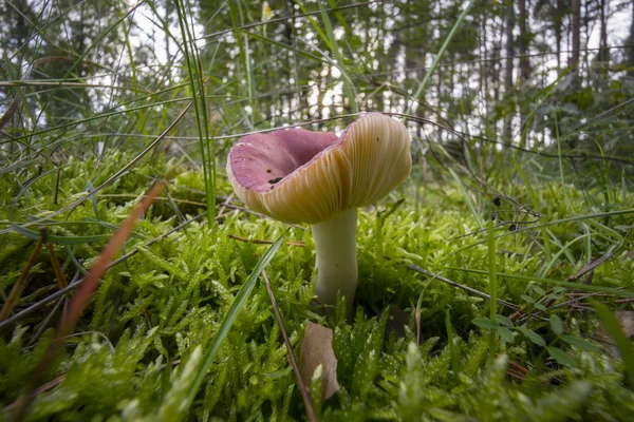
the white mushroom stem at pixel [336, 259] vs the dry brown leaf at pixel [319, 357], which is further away white mushroom stem
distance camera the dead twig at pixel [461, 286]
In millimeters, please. 152
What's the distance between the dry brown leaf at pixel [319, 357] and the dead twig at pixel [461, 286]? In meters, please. 0.066
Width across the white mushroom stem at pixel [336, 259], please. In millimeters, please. 16
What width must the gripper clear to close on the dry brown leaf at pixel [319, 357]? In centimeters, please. 1.1
